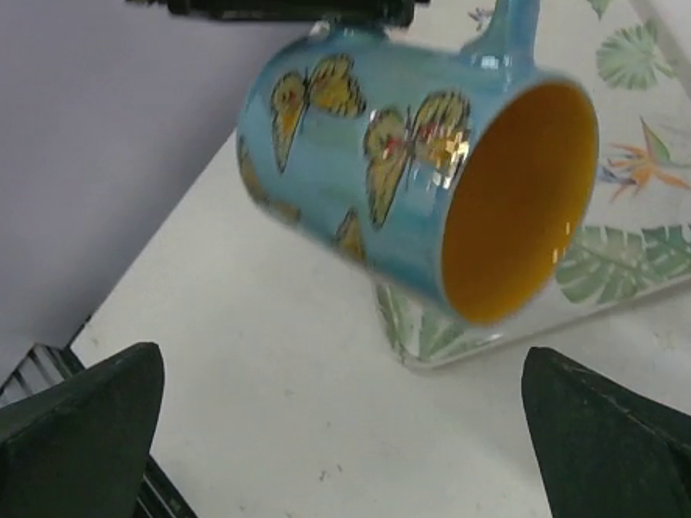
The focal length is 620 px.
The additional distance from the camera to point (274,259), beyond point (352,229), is 0.423 meters.
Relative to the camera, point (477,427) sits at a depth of 0.461 meters.
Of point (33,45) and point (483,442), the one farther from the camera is point (33,45).
